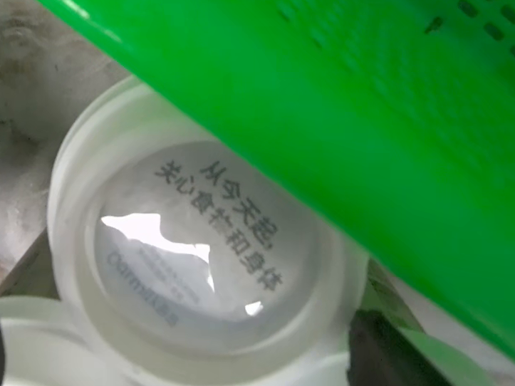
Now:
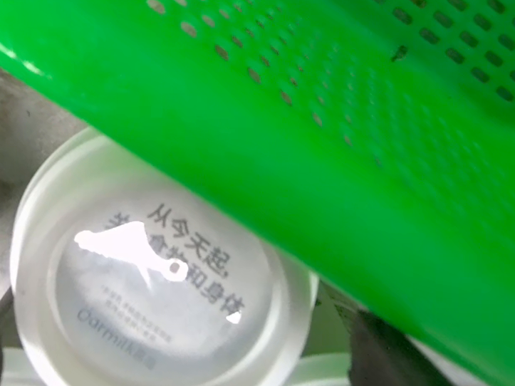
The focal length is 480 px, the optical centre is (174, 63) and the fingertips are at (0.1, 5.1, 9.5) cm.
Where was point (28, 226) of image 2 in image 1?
[67, 174]
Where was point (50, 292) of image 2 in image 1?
[83, 242]
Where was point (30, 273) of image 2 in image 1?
[69, 220]
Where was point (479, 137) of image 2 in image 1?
[514, 119]
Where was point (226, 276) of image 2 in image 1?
[270, 248]
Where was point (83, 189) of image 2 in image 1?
[122, 140]
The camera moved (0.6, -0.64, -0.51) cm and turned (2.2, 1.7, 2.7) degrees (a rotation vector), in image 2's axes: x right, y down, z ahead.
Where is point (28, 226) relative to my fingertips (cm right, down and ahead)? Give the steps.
In image 1: (67, 174)
Lens distortion: small, but non-square pixels can throw off triangulation
Depth ≈ 10.6 cm
Right of the camera ≈ -3.2 cm
Down from the camera ≈ 3.4 cm
From the fingertips = (right, down, depth) - fingertips = (-3.2, 3.4, 10.6) - (0.1, 5.1, 9.5) = (-3.3, -1.7, 1.1) cm
Between the fingers? no
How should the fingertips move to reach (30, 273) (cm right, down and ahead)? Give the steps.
In image 1: (69, 220)
Lens distortion: small, but non-square pixels can throw off triangulation
Depth ≈ 10.3 cm
Right of the camera ≈ -3.1 cm
Down from the camera ≈ 4.2 cm
From the fingertips = (right, down, depth) - fingertips = (-3.1, 4.2, 10.3) - (0.1, 5.1, 9.5) = (-3.2, -0.9, 0.8) cm
Between the fingers? maybe
